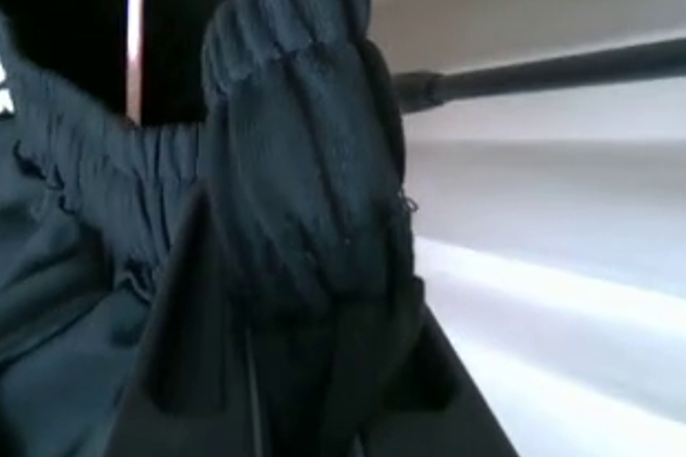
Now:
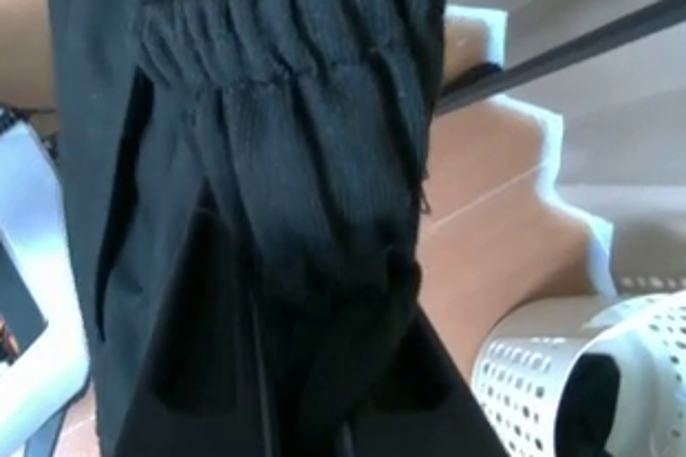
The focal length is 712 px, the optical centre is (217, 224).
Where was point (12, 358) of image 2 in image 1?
out of view
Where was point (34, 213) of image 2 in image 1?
out of view
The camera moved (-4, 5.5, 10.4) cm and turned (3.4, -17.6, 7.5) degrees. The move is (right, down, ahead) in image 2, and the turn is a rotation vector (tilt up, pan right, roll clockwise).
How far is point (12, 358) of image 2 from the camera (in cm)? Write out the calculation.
In image 1: out of view, so can't triangulate
Depth by eye: about 95.6 cm
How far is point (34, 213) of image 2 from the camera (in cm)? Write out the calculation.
In image 1: out of view, so can't triangulate
Depth by eye: about 90.2 cm
